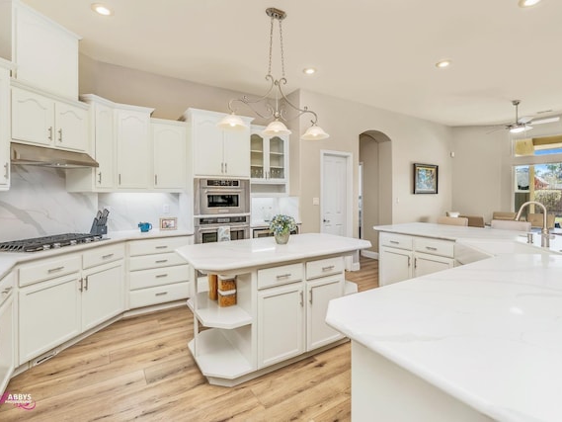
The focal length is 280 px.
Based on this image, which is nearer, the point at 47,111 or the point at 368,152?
the point at 47,111

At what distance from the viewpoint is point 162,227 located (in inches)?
144

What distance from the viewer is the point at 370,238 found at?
620 centimetres

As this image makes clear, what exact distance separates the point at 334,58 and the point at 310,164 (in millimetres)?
1565

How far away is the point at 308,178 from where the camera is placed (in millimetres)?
4469

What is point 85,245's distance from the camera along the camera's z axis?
267cm

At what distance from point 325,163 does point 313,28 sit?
2.30 m

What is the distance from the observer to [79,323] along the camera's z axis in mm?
2616

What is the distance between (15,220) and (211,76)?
9.16ft

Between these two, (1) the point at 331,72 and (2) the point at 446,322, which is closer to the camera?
(2) the point at 446,322

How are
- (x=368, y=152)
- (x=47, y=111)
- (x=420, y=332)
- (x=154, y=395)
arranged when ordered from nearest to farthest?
(x=420, y=332)
(x=154, y=395)
(x=47, y=111)
(x=368, y=152)

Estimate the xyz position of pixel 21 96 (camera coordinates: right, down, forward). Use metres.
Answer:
(-2.13, -0.94, 2.36)

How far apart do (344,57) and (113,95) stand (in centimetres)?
295

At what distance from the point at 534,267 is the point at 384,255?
2005 mm

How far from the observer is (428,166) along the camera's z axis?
20.4 ft

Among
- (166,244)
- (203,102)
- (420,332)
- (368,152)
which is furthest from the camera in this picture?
(368,152)

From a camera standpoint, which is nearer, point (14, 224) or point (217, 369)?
point (217, 369)

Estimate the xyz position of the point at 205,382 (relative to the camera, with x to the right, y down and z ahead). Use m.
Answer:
(-0.55, 1.26, 2.07)

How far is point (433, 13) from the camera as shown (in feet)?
8.33

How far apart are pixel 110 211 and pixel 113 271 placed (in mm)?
908

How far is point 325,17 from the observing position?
8.57 ft

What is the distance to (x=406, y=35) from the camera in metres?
2.89

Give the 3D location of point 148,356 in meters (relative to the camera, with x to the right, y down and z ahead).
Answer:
(-1.13, 1.25, 2.43)
